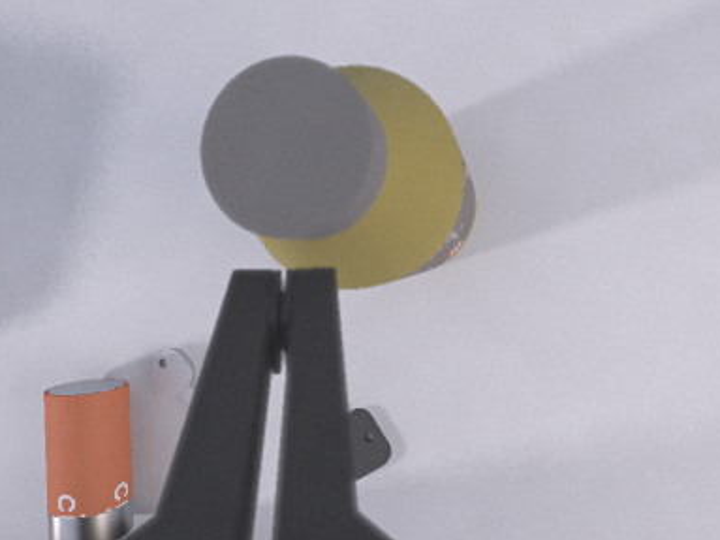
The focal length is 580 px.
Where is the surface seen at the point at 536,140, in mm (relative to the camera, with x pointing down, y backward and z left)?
(-48, -212, -64)

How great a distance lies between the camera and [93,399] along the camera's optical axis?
227 millimetres

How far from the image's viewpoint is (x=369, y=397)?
0.230m

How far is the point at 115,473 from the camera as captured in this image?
23.4 cm

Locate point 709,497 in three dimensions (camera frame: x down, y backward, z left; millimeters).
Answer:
(77, -204, -118)

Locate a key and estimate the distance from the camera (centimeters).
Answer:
[173, 373], 24.6 centimeters

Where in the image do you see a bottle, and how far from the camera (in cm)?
(331, 168), 9.2 cm

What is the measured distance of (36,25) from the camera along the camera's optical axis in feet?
0.855

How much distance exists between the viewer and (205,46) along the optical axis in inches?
9.50

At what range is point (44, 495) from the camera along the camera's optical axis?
0.877ft

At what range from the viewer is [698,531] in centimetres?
20.5

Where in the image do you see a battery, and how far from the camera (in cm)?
(89,463), 22.7 cm

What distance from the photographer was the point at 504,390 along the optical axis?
0.218 m
